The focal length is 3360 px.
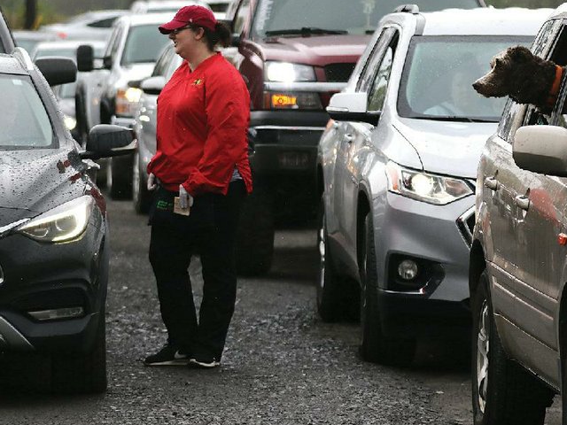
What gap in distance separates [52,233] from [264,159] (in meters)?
9.20

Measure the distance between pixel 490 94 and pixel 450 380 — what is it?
179 inches

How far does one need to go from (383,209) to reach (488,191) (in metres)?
3.37

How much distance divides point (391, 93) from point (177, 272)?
6.04 feet

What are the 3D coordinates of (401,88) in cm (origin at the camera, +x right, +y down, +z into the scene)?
(65, -68, 1846)

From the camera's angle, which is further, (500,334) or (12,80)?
(12,80)

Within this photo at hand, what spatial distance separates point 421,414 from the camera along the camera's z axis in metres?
14.9

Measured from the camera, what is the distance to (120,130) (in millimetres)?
17045

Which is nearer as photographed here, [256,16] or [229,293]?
[229,293]

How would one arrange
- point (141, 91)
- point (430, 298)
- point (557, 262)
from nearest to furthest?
1. point (557, 262)
2. point (430, 298)
3. point (141, 91)

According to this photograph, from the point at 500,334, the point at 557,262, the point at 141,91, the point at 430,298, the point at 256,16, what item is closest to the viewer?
the point at 557,262

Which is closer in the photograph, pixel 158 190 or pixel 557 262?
pixel 557 262

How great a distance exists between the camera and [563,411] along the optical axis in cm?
1028

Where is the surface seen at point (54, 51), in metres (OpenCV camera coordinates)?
(-3.74, -2.63, 54.93)

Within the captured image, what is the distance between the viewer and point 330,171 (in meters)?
20.6

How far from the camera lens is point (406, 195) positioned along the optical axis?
16.7 m

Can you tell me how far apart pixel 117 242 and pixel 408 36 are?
11427 mm

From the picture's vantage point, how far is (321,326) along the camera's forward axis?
804 inches

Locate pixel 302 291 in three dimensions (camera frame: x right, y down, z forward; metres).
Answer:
(0.13, 0.55, 23.52)

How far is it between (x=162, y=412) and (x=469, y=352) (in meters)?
4.00

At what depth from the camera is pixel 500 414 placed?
13.0m

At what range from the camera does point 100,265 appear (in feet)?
50.4

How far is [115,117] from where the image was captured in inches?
1468
